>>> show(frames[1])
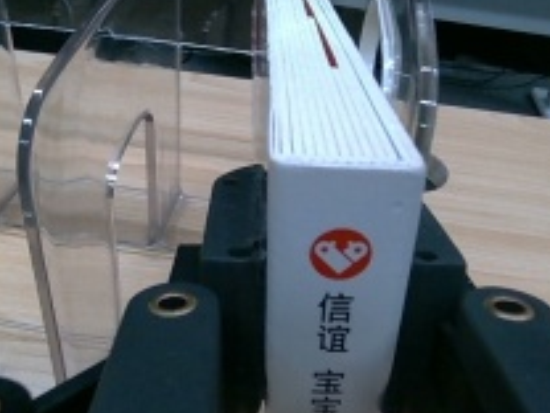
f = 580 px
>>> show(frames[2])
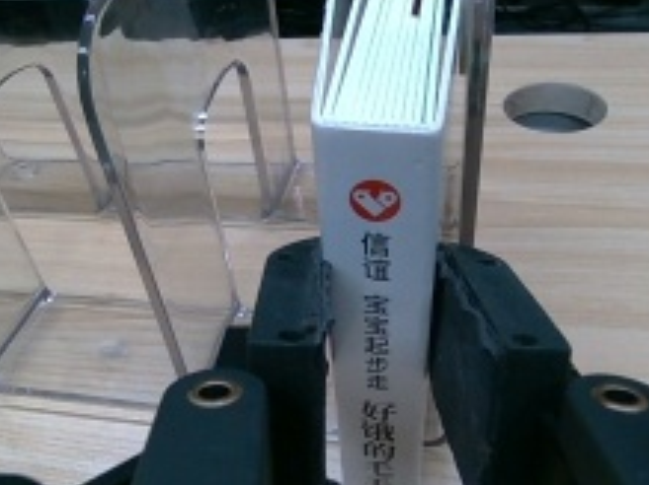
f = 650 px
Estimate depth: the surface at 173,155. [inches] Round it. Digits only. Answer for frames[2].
7

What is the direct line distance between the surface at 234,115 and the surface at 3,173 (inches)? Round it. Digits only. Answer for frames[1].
6

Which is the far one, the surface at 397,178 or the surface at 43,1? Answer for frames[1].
surface at 43,1

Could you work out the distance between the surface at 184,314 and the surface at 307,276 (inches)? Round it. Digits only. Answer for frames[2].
4

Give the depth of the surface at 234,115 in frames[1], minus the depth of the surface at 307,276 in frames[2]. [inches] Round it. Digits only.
11

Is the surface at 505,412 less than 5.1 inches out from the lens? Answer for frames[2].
Yes

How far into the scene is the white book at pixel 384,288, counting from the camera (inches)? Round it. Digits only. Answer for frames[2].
4

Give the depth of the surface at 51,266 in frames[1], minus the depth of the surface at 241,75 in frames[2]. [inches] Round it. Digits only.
-4

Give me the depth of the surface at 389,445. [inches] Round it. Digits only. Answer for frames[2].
5

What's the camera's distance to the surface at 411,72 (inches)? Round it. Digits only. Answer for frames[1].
4

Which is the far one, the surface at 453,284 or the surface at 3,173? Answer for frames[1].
surface at 3,173

